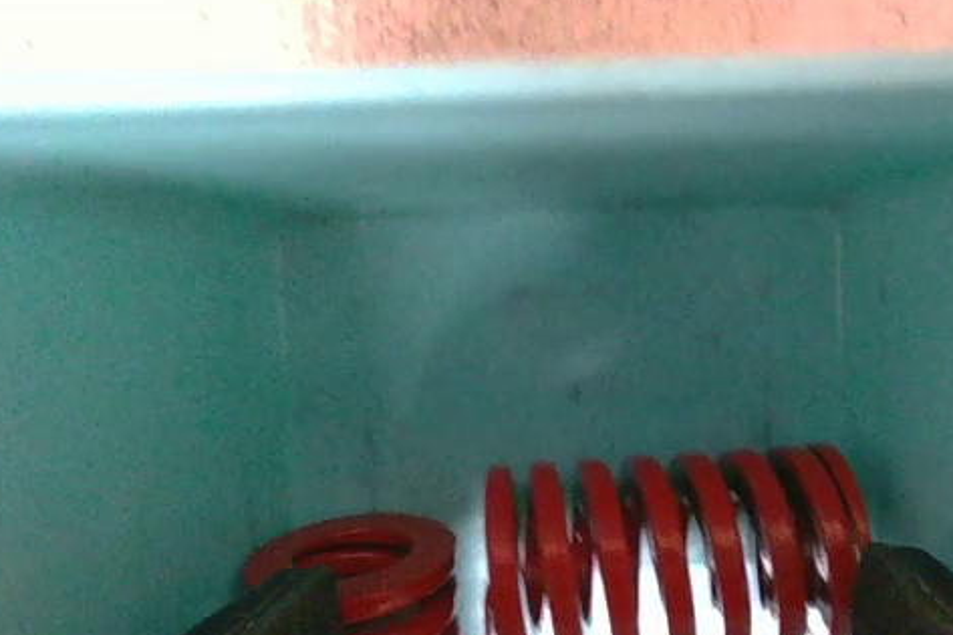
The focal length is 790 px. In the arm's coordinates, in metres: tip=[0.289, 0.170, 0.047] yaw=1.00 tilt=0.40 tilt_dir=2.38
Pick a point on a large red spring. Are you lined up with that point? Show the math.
Large red spring: pixel (673, 553)
Where the gripper would land: (580, 573)
Error right in the image ≈ 0.013 m
Error up in the image ≈ 0.002 m
Image right, in the arm's axes = (cos(yaw), sin(yaw)) = (cos(1.00), sin(1.00)) = (0.540, 0.841)
Image up, in the arm's axes = (-sin(yaw), cos(yaw)) = (-0.841, 0.540)
Move = error right × image right + error up × image up = 0.013 × (0.540, 0.841) + 0.002 × (-0.841, 0.540) = (0.005, 0.012) m
New position = tip + move = (0.289, 0.170) + (0.005, 0.012) = (0.294, 0.182) m
Length of the move = √(0.005² + 0.012²) = 0.013 m
Lined up (within 0.02 m)? 0.013 < 0.02, so yes
